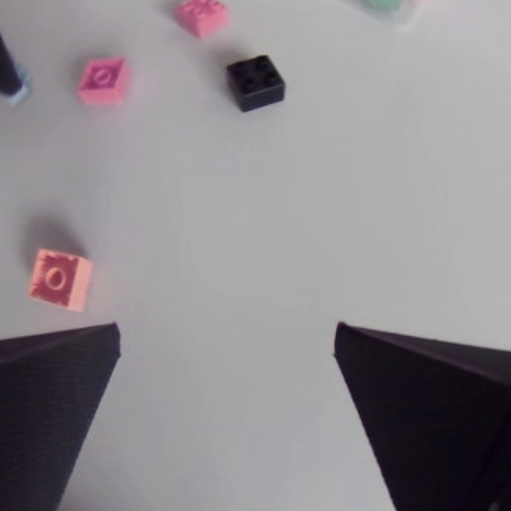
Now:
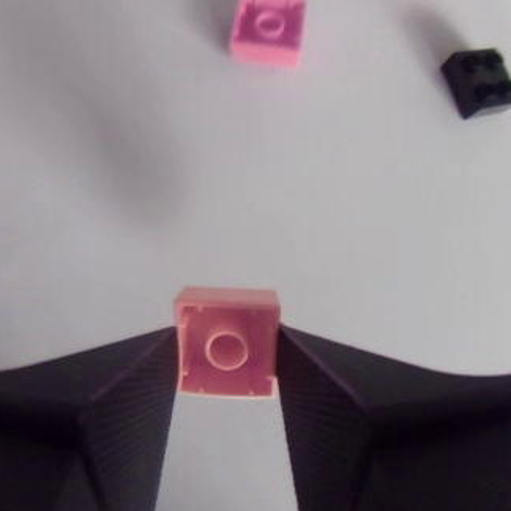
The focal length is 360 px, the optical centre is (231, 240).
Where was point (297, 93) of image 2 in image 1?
[122, 118]
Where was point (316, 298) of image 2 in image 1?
[125, 245]
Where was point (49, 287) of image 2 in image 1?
out of view
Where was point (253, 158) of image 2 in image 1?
[91, 161]
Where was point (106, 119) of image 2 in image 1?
[13, 148]
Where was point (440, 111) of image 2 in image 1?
[227, 111]
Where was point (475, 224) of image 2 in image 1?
[255, 182]
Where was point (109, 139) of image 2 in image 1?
[13, 160]
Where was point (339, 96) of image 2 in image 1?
[149, 116]
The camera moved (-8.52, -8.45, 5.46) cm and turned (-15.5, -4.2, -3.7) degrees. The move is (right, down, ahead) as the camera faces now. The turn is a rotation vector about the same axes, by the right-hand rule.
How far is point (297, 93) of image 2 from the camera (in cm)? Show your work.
Match in image 1: (122, 118)
Lens distortion: too large to triangulate
Estimated depth ≈ 15.8 cm
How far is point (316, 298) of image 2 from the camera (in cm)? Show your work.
Match in image 1: (125, 245)
Lens distortion: small
With the camera's turn undone = (125, 245) rotated by (15.5, 4.2, 3.7) degrees = (153, 140)
Disparity in x = 153 - 316 = -163 px
Pixels from centre = 153 - 231 = -78 px
Depth = (focal length · move right - pixels from centre · move ahead) / disparity = (360 · (-8.52) - (-78) · 5.46) / (-163) = (-3067.2 - (-425.88)) / (-163) = -2641.32 / (-163) = 16.2 cm
